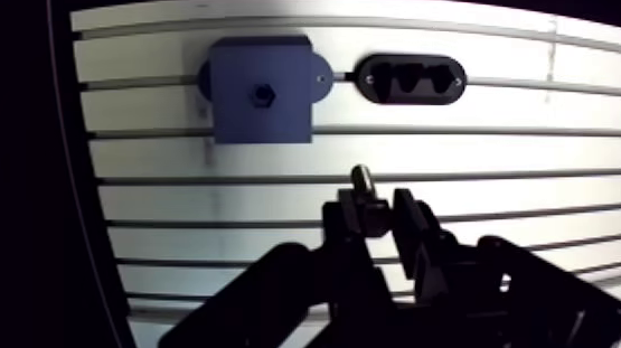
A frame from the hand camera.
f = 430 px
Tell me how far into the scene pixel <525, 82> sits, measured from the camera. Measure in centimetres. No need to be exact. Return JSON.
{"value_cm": 39}

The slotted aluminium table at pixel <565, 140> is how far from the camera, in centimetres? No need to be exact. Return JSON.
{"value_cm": 42}

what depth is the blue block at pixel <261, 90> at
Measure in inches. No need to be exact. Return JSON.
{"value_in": 12}

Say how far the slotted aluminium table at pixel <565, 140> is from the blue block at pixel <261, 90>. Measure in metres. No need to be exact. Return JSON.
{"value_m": 0.34}

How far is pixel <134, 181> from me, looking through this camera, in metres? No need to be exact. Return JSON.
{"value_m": 0.41}

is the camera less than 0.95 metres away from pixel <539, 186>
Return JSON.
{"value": true}

